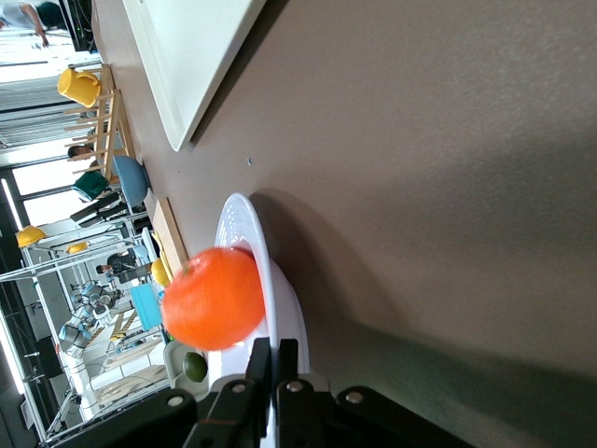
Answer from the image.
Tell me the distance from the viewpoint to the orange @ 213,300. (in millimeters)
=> Estimated at 188 mm.
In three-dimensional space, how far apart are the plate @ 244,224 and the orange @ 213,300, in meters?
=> The distance is about 0.050 m.
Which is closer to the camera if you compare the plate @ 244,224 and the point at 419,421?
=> The point at 419,421 is the nearer one.
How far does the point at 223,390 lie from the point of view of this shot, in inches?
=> I'd estimate 4.6 in.
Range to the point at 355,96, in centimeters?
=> It's about 13.2 cm away.
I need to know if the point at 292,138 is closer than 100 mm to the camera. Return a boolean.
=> false
